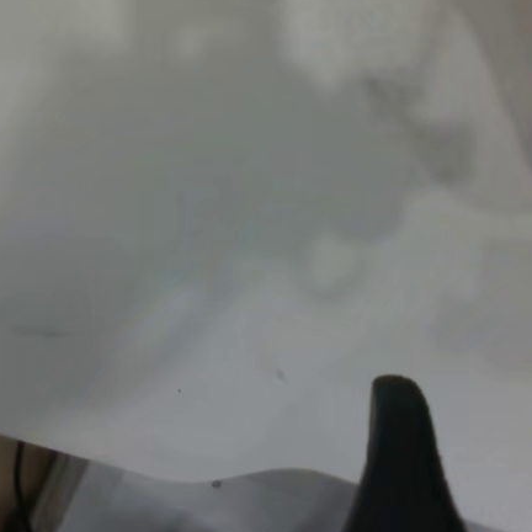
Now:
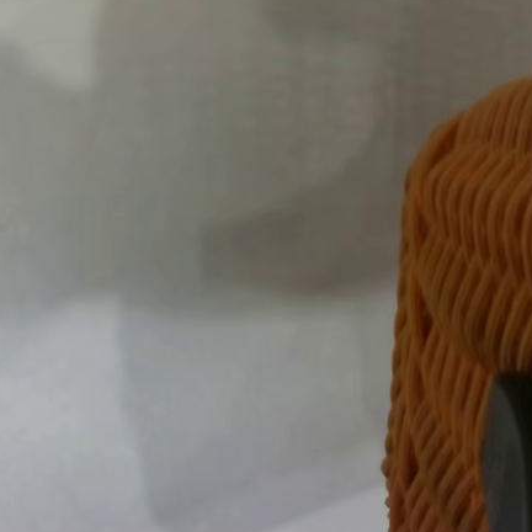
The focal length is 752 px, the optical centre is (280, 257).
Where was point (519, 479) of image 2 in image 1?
on the gripper
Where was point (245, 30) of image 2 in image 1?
out of view
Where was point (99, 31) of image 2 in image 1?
out of view
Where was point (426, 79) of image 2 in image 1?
out of view
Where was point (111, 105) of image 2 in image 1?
out of view
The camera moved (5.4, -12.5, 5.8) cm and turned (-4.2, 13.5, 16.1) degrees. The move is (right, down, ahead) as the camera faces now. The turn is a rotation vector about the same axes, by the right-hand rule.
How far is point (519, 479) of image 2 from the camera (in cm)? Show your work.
Same point in image 1: it moves with the camera, so can't triangulate
Depth ≈ 9.5 cm
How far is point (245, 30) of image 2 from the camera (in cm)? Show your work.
Same point in image 1: out of view, so can't triangulate
Depth ≈ 19.9 cm
